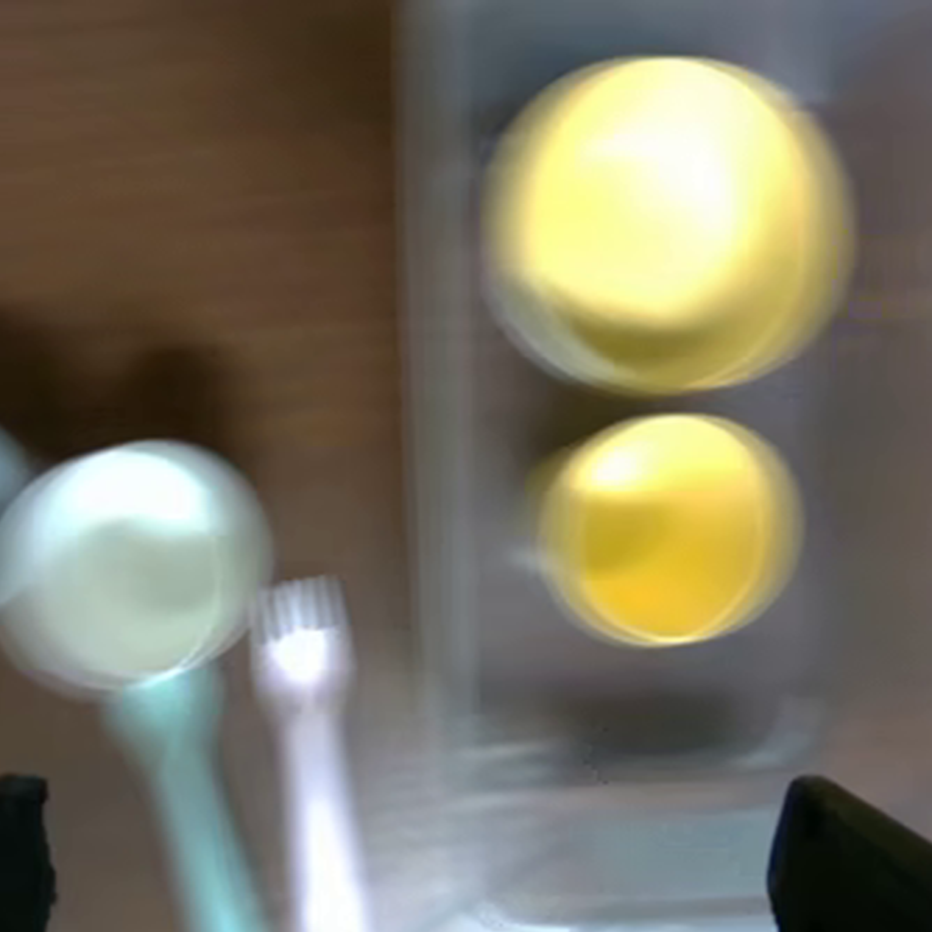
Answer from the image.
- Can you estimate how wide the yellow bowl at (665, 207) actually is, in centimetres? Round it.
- 16 cm
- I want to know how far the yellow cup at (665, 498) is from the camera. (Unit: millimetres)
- 331 mm
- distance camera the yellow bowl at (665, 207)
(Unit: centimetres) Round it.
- 34 cm
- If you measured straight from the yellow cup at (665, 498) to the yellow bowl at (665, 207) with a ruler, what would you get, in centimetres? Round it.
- 11 cm
